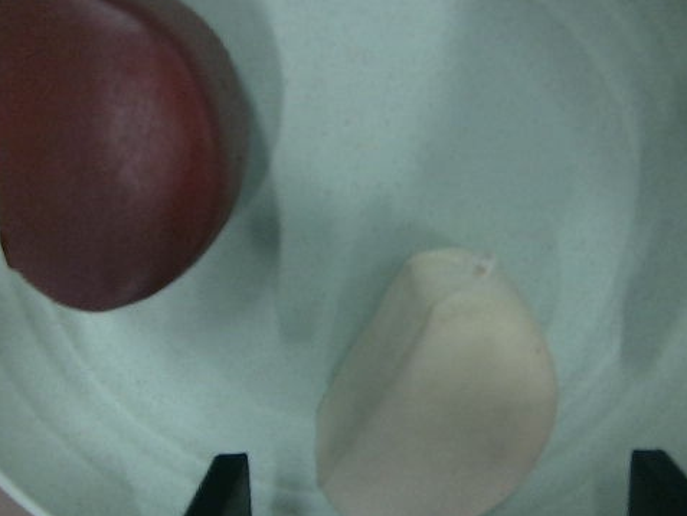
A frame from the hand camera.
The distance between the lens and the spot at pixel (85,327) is 0.17 meters.
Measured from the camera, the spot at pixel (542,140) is 0.15 meters away.
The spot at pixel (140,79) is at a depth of 0.11 meters.
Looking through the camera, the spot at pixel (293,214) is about 0.16 meters away.
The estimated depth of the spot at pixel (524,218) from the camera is 0.16 meters.
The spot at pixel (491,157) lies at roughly 0.15 meters from the camera.
